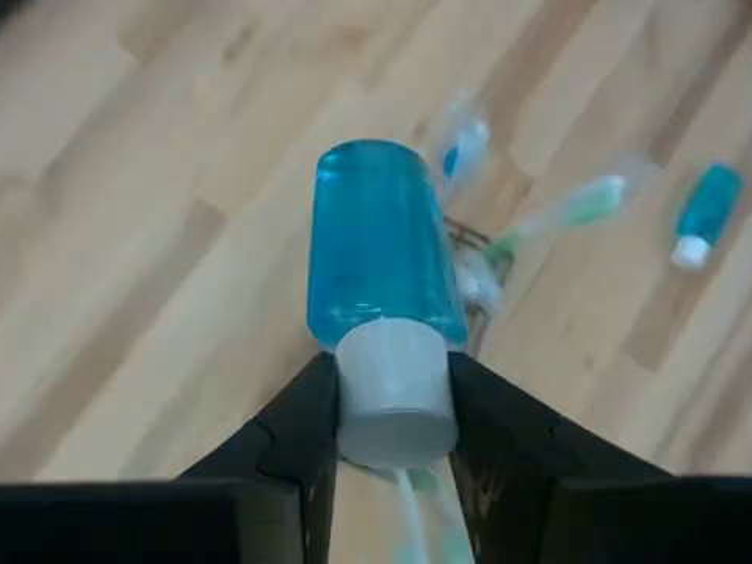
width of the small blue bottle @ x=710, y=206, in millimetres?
34 millimeters.
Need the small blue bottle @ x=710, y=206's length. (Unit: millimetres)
96 millimeters.
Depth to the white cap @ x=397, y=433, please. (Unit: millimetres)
89 millimeters.
